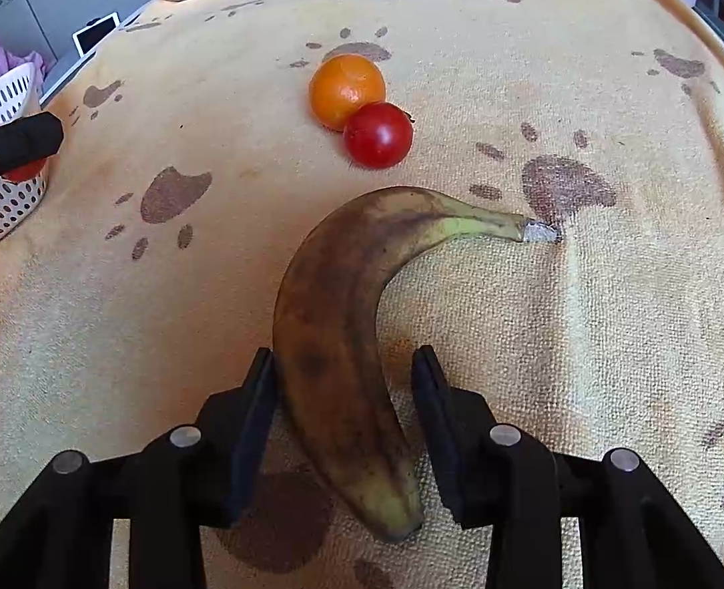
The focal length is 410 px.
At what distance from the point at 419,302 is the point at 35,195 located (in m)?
0.253

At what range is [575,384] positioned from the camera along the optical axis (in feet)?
0.381

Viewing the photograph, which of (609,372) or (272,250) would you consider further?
(272,250)

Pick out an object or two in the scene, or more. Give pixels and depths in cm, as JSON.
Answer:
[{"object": "browned banana", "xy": [349, 347], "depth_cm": 11.0}]

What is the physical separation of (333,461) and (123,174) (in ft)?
0.684

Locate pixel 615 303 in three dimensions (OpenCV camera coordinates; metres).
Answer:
(0.090, 0.005, 0.127)

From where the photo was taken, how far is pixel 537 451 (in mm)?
75

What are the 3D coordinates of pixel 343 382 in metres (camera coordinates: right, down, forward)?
(-0.005, 0.023, 0.105)

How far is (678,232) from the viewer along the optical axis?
0.439ft

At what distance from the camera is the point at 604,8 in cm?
22.7

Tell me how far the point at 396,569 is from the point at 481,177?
0.149 metres

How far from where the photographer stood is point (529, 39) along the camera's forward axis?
0.213m

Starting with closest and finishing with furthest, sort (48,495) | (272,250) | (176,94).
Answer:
1. (48,495)
2. (272,250)
3. (176,94)

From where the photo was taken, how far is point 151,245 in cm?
17.4

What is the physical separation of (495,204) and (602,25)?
210 mm

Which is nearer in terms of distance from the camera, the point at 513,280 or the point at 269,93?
the point at 513,280

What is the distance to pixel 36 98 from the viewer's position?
0.188 meters

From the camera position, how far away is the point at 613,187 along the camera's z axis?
0.150 meters
